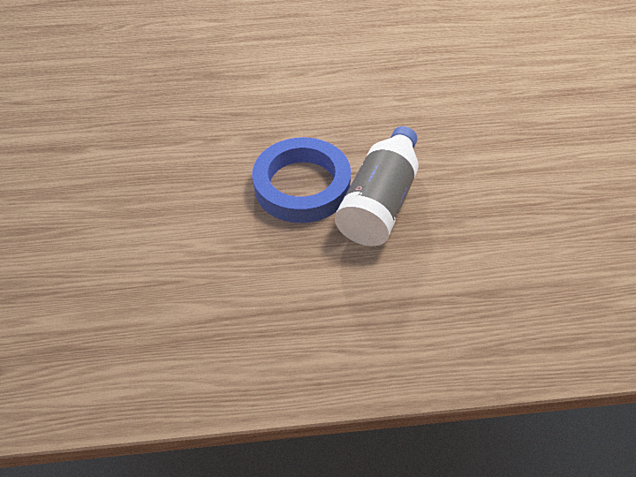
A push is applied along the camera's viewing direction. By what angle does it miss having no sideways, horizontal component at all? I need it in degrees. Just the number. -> 37
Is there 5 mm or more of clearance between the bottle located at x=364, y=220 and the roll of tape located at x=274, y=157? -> yes
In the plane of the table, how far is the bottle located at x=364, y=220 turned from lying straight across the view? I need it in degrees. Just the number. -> 66
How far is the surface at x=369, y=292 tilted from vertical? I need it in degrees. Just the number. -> 90
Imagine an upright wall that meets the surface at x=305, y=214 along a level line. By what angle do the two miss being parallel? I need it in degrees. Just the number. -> 0
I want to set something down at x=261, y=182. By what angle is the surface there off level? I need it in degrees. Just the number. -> 0
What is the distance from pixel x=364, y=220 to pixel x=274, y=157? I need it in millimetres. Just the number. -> 145
